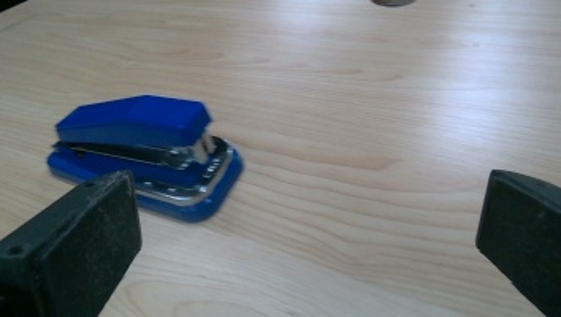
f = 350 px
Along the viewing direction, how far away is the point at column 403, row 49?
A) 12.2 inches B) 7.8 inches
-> A
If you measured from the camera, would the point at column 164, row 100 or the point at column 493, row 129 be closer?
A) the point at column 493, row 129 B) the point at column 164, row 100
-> B
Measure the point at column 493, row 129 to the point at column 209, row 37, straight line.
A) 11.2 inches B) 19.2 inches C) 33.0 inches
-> A
